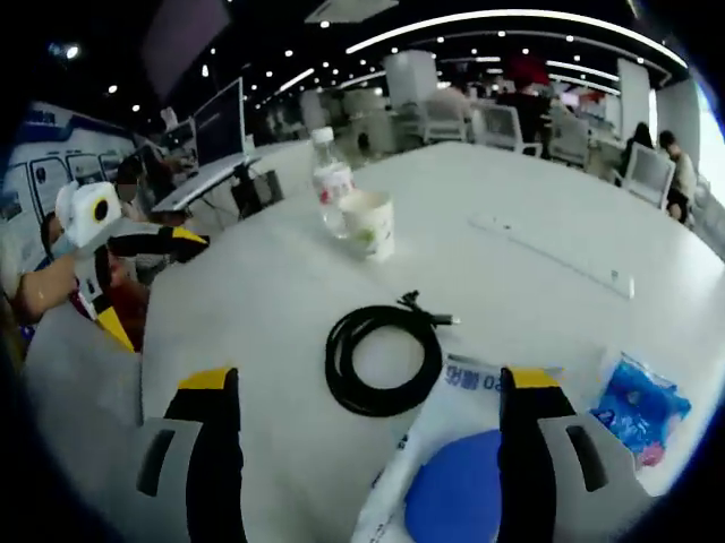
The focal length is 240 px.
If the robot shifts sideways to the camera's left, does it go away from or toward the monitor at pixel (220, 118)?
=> toward
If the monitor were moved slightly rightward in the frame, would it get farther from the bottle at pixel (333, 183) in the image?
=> no
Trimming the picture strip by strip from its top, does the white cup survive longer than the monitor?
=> yes
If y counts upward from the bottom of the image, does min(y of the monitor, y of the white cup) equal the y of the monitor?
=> no
